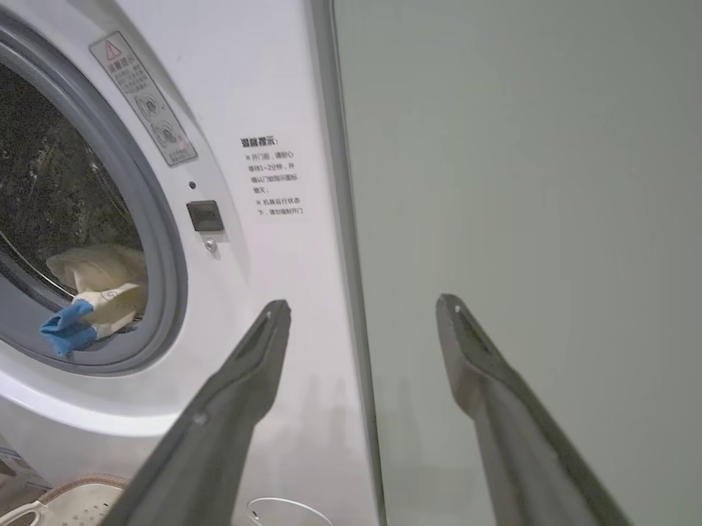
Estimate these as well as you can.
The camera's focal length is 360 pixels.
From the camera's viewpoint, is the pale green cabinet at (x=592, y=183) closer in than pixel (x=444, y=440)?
yes
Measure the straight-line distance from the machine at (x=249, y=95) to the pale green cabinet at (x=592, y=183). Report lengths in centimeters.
18.8
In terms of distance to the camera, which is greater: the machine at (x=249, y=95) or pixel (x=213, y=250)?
pixel (x=213, y=250)
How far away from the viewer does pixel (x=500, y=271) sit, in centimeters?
21.7
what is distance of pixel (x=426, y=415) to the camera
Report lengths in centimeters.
29.3
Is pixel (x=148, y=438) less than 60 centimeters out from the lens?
yes
